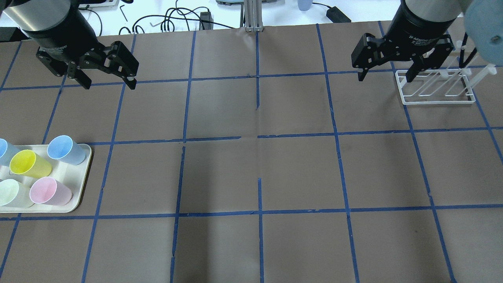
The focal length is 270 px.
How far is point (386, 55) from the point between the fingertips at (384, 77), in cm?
8.5
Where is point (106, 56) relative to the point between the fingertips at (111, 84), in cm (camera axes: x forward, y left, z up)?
-9.3, -4.1, 2.7
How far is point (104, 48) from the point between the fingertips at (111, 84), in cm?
10.9
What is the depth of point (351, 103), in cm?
91.1
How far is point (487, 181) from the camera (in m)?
0.789
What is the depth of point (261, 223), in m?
0.772
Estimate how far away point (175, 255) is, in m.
0.747
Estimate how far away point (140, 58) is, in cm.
104.4
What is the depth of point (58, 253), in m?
0.767
